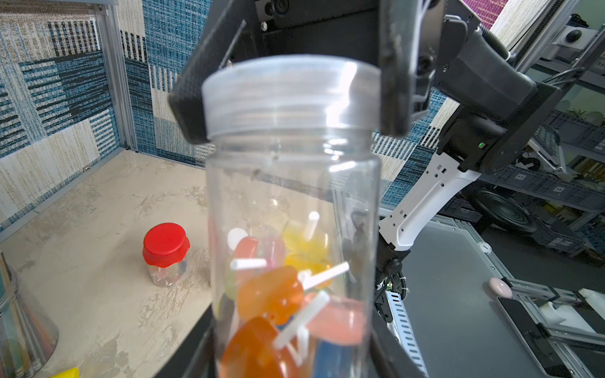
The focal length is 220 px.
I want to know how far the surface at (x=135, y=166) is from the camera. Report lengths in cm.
60.8 cm

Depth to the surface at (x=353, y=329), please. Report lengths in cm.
6.5 cm

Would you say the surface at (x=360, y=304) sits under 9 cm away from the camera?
Yes

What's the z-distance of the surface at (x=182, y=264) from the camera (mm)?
400 mm

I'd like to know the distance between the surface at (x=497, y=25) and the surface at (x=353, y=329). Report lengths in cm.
73.7 cm

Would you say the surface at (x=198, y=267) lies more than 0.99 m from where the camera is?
No

